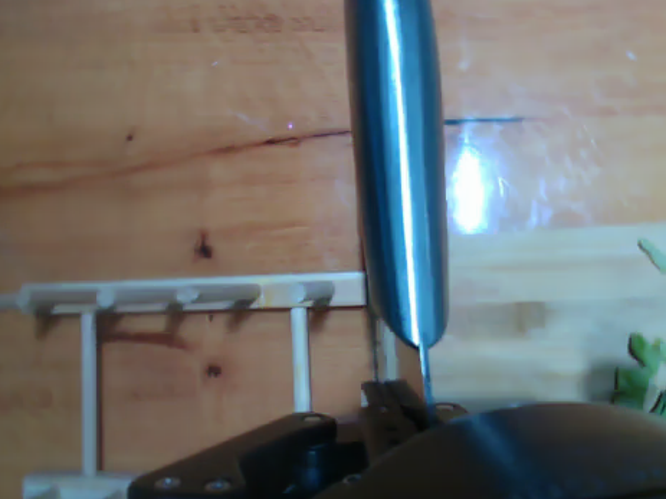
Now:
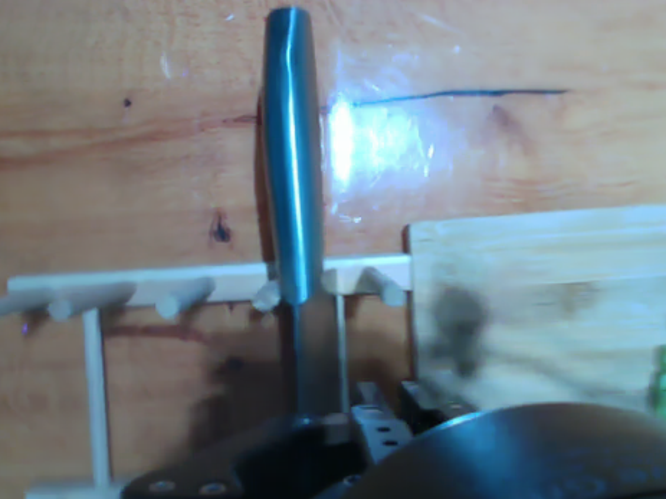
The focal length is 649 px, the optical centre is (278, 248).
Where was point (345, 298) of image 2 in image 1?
[313, 311]
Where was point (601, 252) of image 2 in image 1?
[552, 272]
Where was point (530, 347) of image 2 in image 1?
[481, 363]
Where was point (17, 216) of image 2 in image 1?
[38, 234]
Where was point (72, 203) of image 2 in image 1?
[82, 223]
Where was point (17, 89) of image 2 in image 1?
[44, 128]
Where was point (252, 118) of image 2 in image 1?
[234, 149]
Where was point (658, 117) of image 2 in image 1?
[617, 142]
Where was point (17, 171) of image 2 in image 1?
[40, 196]
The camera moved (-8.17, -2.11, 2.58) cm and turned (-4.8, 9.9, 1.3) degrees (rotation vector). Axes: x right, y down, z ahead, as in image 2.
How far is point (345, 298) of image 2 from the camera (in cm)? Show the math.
Match in image 1: (313, 311)
Lens distortion: small
Without the rotation = (313, 311) rotated by (4.8, -9.9, -1.3) degrees = (201, 257)
Shift in x = 201 - 345 = -144 px
Pixels from centre = 201 - 278 = -77 px
Depth = (focal length * move right - pixels from centre * move ahead) / shift = (649 * (-8.17) - (-77) * 2.58) / (-144) = (-5302.33 - (-198.66)) / (-144) = -5103.67 / (-144) = 35.4 cm
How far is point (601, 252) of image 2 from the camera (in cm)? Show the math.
Match in image 1: (552, 272)
Lens distortion: small
Without the rotation = (552, 272) rotated by (4.8, -9.9, -1.3) degrees = (428, 213)
Shift in x = 428 - 601 = -173 px
Pixels from centre = 428 - 278 = 150 px
Depth = (focal length * move right - pixels from centre * move ahead) / shift = (649 * (-8.17) - 150 * 2.58) / (-173) = (-5302.33 - 387) / (-173) = -5689.33 / (-173) = 32.9 cm
